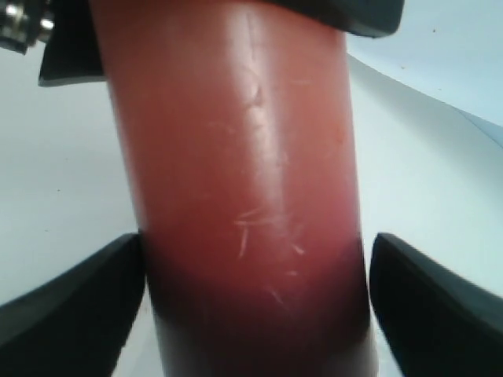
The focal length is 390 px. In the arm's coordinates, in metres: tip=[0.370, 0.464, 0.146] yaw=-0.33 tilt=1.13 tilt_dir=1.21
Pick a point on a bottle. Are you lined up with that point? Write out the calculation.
Bottle: at (244, 181)
Where the gripper would land if lowered straight down: (255, 282)
Gap right in the image ≈ -0.007 m
Gap up in the image ≈ 0.000 m
Image right, in the arm's axes = (cos(yaw), sin(yaw)) = (cos(-0.33), sin(-0.33)) = (0.946, -0.324)
Image up, in the arm's axes = (-sin(yaw), cos(yaw)) = (0.324, 0.946)
Move = gap right × image right + gap up × image up = -0.007 × (0.946, -0.324) + 0.000 × (0.324, 0.946) = (-0.007, 0.002) m
New position = tip + move = (0.370, 0.464) + (-0.007, 0.002) = (0.363, 0.466) m
Distance to move = √((-0.007)² + 0.002²) = 0.007 m
Lined up (within 0.02 m)? 0.007 < 0.02, so yes
